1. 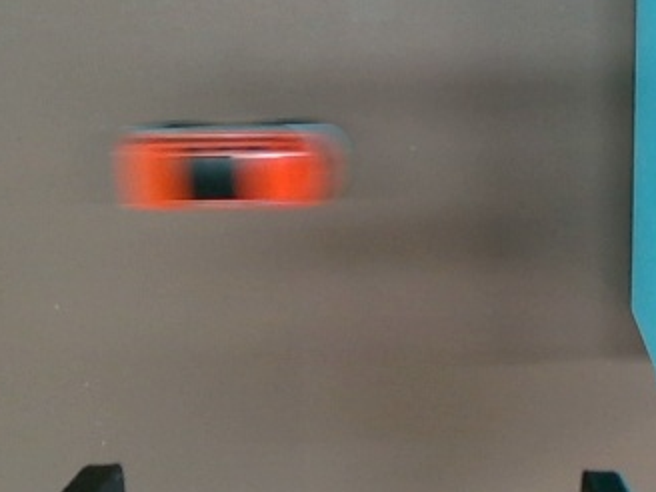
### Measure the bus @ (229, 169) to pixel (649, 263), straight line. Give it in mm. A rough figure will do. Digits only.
273

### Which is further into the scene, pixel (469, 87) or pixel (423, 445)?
pixel (423, 445)

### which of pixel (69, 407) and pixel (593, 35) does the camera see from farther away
pixel (69, 407)

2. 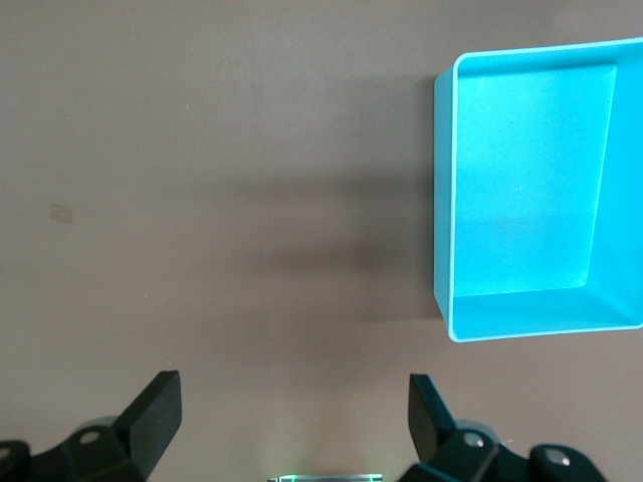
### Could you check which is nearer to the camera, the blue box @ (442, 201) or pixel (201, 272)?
blue box @ (442, 201)

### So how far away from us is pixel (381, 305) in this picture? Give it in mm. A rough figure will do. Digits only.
564

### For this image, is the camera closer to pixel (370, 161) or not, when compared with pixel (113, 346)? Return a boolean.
true

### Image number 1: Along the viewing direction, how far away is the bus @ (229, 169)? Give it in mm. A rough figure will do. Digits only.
507

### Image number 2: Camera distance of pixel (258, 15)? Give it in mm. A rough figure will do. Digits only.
452

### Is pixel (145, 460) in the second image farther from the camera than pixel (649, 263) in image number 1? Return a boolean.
false

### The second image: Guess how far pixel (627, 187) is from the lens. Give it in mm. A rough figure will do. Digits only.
474

